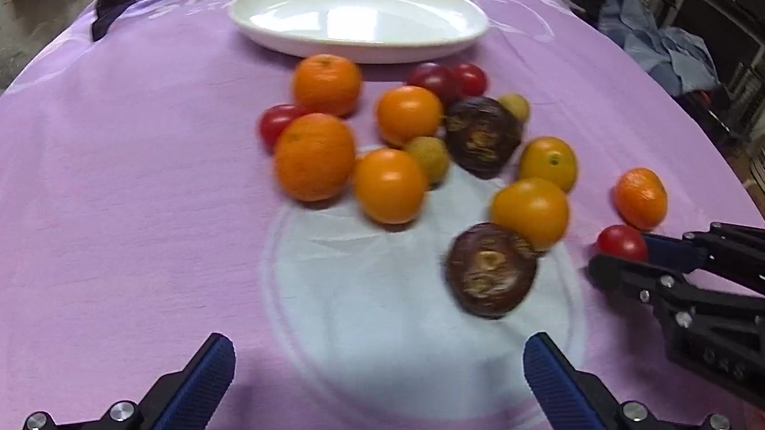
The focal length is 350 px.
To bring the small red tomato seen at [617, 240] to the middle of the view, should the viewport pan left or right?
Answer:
right
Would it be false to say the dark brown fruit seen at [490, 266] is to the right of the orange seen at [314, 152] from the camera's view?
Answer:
no
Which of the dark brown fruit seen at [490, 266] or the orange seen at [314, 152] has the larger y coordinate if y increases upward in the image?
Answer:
the orange
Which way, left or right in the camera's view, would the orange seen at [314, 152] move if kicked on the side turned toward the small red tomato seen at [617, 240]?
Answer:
left
